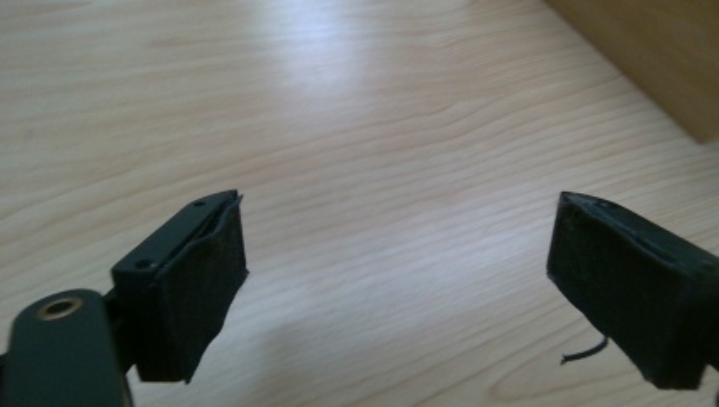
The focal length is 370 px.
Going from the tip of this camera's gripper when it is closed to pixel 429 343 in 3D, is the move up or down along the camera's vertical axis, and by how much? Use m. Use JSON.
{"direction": "down", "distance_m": 0.044}

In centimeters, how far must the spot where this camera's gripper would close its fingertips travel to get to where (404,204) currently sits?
5.4

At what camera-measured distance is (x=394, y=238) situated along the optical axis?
0.514 feet

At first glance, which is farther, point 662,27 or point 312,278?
point 662,27

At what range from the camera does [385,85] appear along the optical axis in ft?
0.673

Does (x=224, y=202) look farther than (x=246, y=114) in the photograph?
No

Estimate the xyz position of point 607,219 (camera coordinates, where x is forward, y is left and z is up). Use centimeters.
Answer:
(7.7, -5.2, -0.3)

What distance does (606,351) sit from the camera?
13.6 cm

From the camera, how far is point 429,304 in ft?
0.468

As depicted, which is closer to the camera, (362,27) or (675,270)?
(675,270)

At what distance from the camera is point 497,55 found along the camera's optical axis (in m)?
0.224

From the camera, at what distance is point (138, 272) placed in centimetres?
6.1

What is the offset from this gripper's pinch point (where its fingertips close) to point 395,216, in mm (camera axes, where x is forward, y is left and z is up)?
(49, -6, 2)

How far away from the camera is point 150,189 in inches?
6.47

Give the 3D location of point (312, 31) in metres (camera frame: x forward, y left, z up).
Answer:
(0.228, 0.029, 0.107)

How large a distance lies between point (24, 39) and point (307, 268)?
0.223m

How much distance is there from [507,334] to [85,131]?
213 mm

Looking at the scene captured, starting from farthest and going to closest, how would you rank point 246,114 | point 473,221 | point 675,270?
point 246,114 > point 473,221 > point 675,270

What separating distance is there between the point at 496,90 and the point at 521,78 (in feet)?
0.067

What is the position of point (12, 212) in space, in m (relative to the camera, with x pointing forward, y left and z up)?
(0.156, 0.148, -0.004)

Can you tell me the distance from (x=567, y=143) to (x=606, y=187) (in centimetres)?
2.9

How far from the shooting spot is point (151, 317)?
0.064 metres

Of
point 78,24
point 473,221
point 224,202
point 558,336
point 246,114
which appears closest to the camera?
point 224,202

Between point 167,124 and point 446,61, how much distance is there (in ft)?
0.522

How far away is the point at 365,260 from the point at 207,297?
82 mm

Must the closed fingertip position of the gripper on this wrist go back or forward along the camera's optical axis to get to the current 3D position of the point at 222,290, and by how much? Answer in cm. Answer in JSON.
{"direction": "back", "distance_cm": 3.0}

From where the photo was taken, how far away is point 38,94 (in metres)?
0.192
